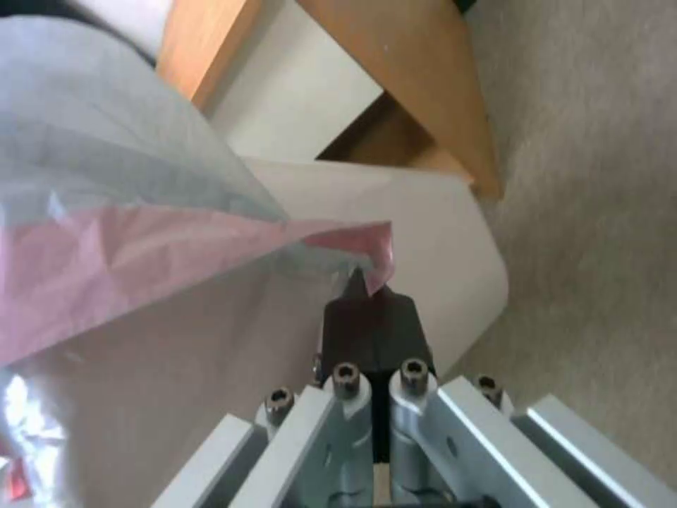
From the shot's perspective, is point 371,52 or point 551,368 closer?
point 371,52

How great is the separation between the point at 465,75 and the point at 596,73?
18.4 centimetres

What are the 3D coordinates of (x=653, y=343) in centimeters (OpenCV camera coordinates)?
(35.5, 7.5, 38.5)

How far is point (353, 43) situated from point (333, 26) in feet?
0.086

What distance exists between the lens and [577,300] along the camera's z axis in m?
0.447

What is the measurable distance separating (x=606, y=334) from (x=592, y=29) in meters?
0.334

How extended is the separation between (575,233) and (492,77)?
0.264m

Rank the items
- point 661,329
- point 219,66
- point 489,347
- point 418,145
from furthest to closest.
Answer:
point 418,145 > point 489,347 > point 661,329 > point 219,66

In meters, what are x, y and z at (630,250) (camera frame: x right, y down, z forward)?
(0.357, -0.005, 0.417)

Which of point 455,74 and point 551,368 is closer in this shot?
point 551,368

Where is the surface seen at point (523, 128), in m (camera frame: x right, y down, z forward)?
(0.295, -0.153, 0.549)

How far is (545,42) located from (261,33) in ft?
1.557

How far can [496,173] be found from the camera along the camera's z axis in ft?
1.804

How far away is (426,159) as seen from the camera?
59.1cm

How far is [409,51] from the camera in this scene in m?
0.434

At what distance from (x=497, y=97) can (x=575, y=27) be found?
0.416ft

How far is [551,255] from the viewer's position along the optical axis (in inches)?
18.95

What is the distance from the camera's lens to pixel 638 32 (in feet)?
1.501

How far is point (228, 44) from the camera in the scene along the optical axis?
12.14 inches

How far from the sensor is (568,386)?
17.15 inches

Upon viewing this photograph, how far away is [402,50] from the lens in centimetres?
41.8

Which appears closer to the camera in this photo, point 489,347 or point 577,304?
point 577,304

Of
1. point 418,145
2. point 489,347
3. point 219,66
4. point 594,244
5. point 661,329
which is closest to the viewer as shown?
point 219,66
